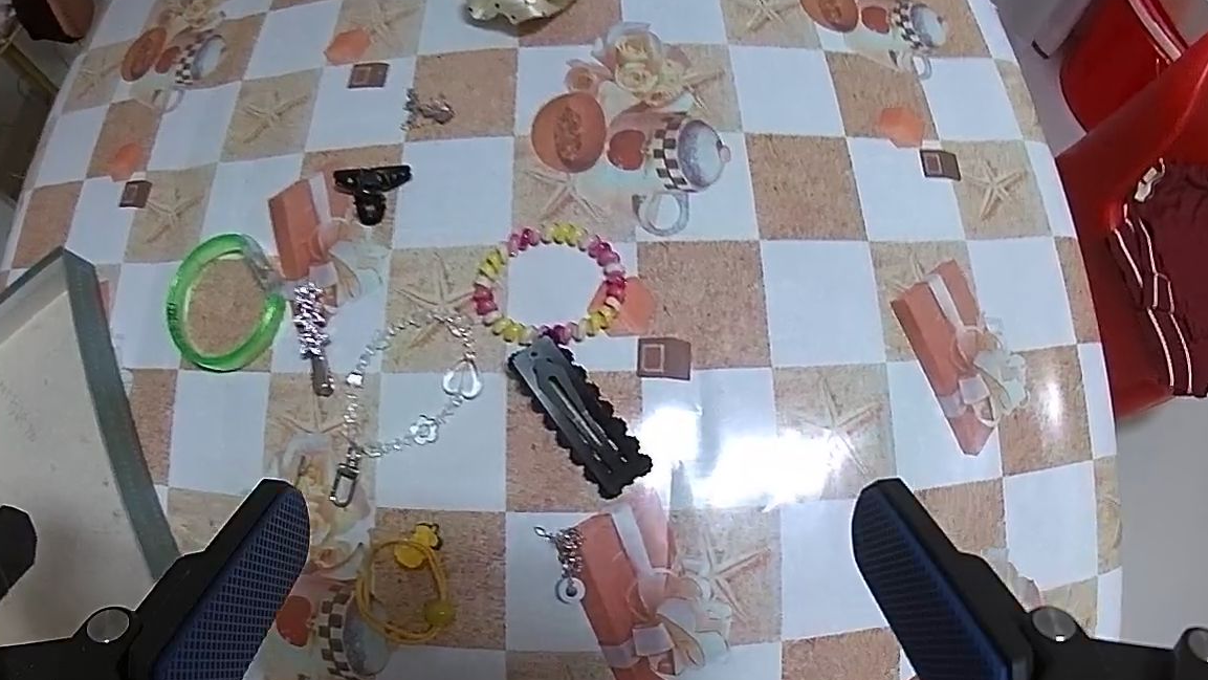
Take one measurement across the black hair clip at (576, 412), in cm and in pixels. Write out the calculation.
Physical size ≈ 7.8 cm
Opposite edges: (526, 347), (630, 482)
Size in pixels = √((630 - 526)² + (482 - 347)²) = 170 px
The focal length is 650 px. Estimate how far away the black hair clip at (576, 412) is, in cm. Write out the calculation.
Depth = focal length · physical size / size in pixels = 650 · 7.8 / 170 = 29.8 cm
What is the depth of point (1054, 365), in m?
0.285
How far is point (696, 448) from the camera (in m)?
0.291
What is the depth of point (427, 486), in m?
0.290
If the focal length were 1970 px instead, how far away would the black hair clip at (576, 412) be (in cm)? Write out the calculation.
Depth = focal length · physical size / size in pixels = 1970 · 7.8 / 170 = 90.4 cm
